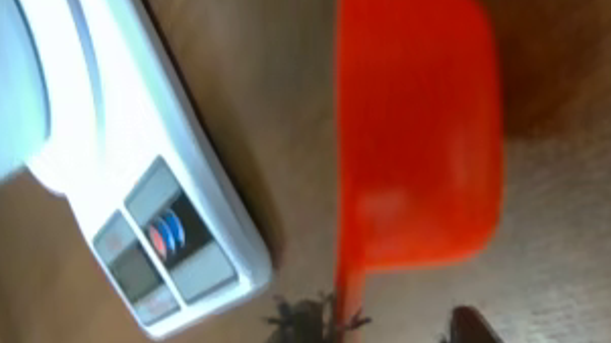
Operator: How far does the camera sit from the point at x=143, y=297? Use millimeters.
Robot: The point at x=143, y=297 sits about 358 millimeters away.
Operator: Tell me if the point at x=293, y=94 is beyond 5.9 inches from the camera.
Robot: yes
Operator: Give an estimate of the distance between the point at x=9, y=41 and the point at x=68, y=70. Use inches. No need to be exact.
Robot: That's roughly 1 inch.
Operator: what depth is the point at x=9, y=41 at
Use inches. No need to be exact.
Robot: Approximately 11 inches.
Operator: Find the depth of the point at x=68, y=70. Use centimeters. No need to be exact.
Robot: Roughly 27 centimeters from the viewpoint.
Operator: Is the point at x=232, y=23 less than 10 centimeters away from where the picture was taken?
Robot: no
